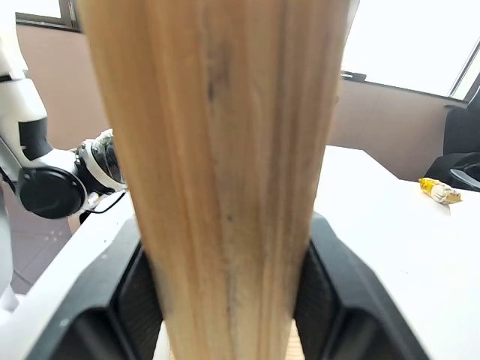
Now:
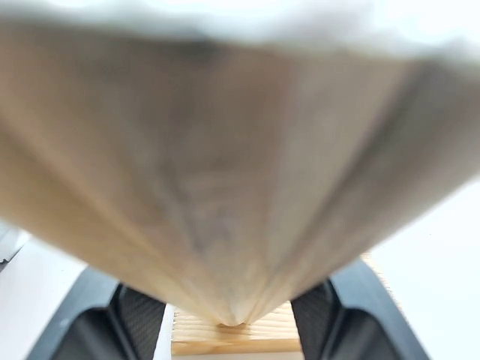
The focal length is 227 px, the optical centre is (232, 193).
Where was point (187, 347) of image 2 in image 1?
out of view
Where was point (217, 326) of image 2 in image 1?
out of view
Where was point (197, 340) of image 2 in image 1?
out of view
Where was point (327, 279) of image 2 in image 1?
on the gripper
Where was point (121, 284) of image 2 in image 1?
on the gripper
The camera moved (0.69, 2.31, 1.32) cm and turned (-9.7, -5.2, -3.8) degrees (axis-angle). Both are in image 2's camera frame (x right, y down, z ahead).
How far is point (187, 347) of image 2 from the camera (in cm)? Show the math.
In image 1: out of view, so can't triangulate
Estimated depth ≈ 9.2 cm
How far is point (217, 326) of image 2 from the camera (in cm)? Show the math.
In image 1: out of view, so can't triangulate
Estimated depth ≈ 9.9 cm
